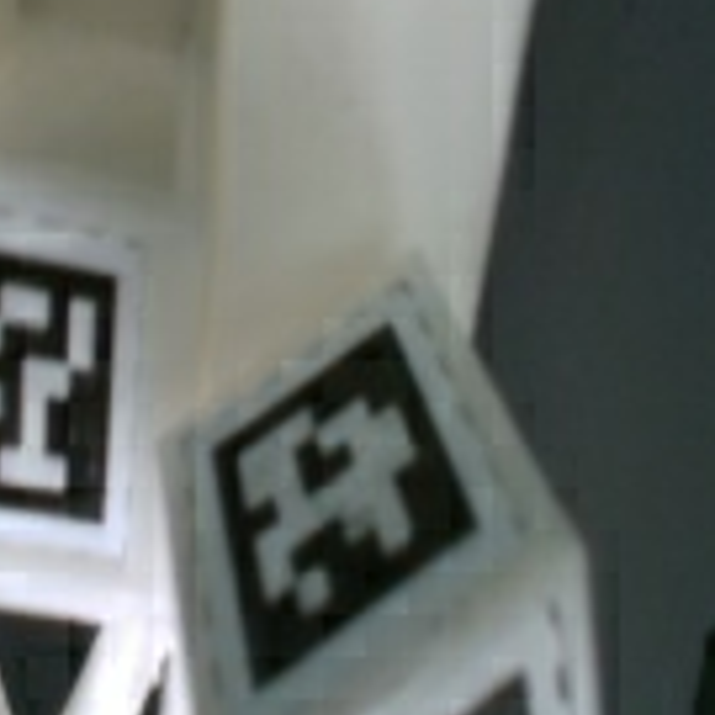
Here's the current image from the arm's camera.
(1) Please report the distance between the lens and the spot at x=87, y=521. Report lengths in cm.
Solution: 10.3 cm.
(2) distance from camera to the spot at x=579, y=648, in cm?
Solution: 7.1 cm.
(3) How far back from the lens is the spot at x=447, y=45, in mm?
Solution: 91 mm.
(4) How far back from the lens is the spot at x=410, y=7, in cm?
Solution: 8.9 cm.
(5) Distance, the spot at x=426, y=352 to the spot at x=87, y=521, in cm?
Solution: 4.6 cm.
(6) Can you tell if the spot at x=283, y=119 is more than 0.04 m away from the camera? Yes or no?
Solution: Yes.
